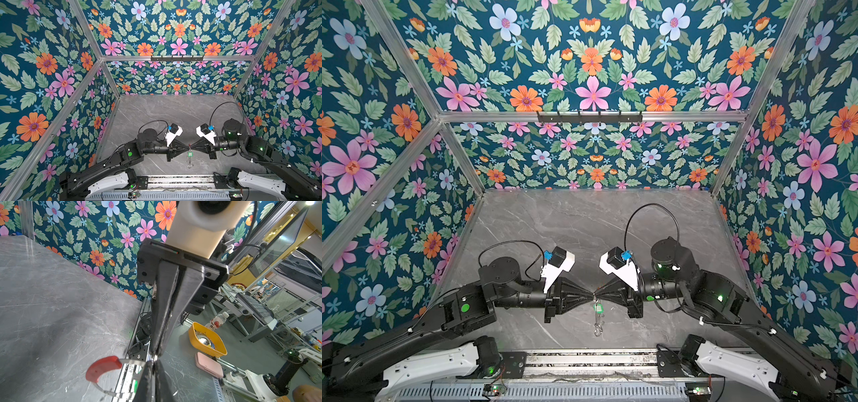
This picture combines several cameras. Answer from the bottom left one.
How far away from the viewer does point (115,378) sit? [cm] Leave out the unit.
36.9
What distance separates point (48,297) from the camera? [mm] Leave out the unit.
433
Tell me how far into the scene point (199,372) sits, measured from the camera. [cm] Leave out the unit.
56.0
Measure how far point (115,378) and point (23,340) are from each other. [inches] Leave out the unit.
11.1
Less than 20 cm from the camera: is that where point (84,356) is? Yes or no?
No
